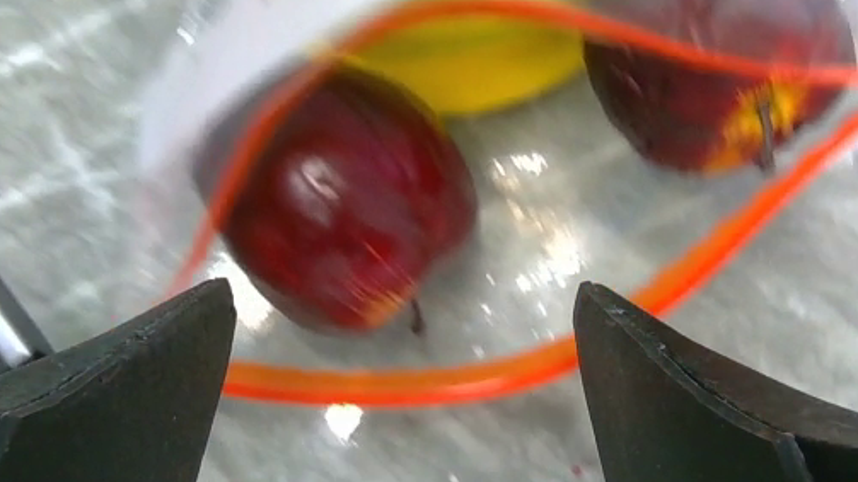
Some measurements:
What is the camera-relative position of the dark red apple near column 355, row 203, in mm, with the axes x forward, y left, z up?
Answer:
(180, 18, 3)
